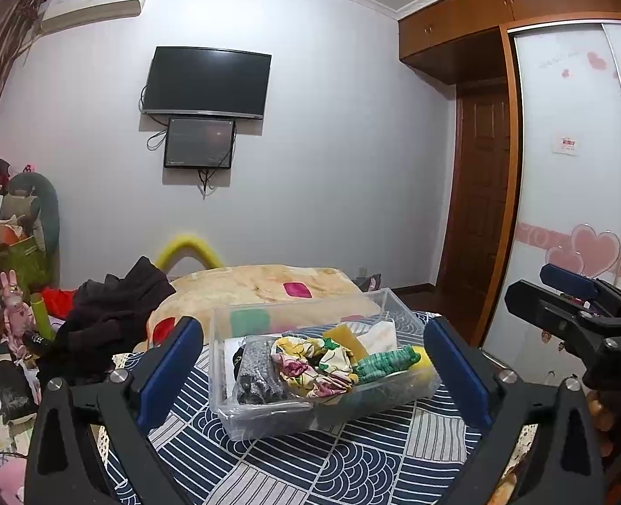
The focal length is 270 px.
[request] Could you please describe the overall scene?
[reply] The photograph shows a cluttered room in which a clear plastic bin of assorted fabrics and other items rests on a navy and white patterned cloth. Dark robotic gripper arms with blue pads extend into the view from both sides. Behind them are a pale wall with two mounted dark panels, a brown wooden door, and a white sliding panel decorated with pink hearts.
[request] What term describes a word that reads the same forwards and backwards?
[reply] A palindrome.
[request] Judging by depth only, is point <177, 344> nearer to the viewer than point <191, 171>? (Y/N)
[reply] Y
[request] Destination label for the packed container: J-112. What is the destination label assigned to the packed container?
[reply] The destination label assigned to the packed container is J-112.
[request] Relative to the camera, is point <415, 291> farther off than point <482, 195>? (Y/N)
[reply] Y
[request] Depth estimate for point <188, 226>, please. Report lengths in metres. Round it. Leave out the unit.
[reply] 1.5
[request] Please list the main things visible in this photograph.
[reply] Plastic bin, fabrics, patterned cloth, wall-mounted screens, door, wardrobe, robotic grippers.
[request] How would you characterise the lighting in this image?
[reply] Fairly bright and even indoor lighting.
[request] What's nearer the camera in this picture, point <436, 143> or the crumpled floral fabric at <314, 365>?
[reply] crumpled floral fabric at <314, 365>
